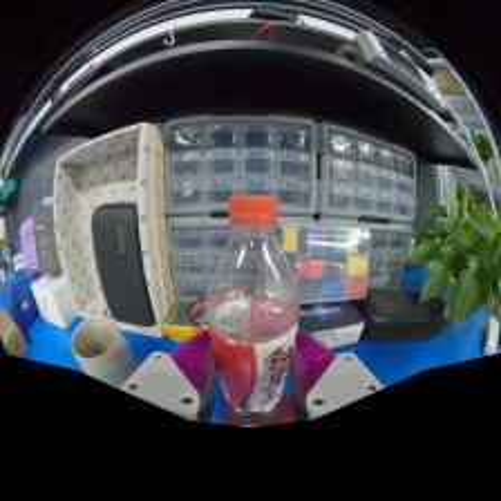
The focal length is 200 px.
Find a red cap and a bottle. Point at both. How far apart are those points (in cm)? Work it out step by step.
Red cap: pixel (244, 209), depth ≈ 9.1 cm
Bottle: pixel (253, 300), depth ≈ 9.1 cm
Offset across the image ≈ 4.4 cm
Depth offset = 9.1 - 9.1 = 0.0 cm
Total distance = √(offset across the image² + depth offset²) = √(4.4² + 0.0²) = 4.4 cm
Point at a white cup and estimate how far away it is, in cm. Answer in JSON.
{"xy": [106, 341], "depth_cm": 16.9}
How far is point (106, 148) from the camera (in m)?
0.225
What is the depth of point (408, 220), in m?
0.347
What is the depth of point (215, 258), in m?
0.355
